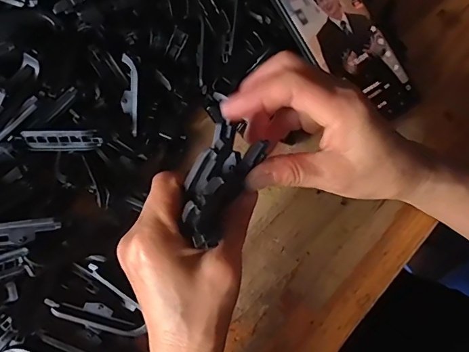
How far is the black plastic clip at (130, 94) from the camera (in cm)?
35.4
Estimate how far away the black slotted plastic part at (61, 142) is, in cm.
33.1
